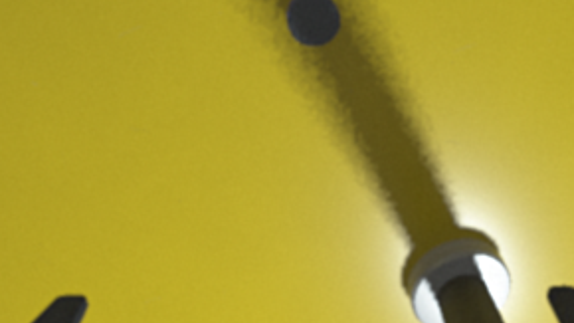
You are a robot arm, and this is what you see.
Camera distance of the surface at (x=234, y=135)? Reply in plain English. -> The camera is 39.3 cm from the surface at (x=234, y=135).
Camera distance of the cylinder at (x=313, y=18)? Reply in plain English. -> The camera is 32.9 cm from the cylinder at (x=313, y=18).
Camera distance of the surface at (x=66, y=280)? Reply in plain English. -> The camera is 45.3 cm from the surface at (x=66, y=280).
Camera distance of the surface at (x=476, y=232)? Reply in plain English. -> The camera is 43.0 cm from the surface at (x=476, y=232).
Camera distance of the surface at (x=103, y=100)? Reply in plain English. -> The camera is 38.1 cm from the surface at (x=103, y=100).
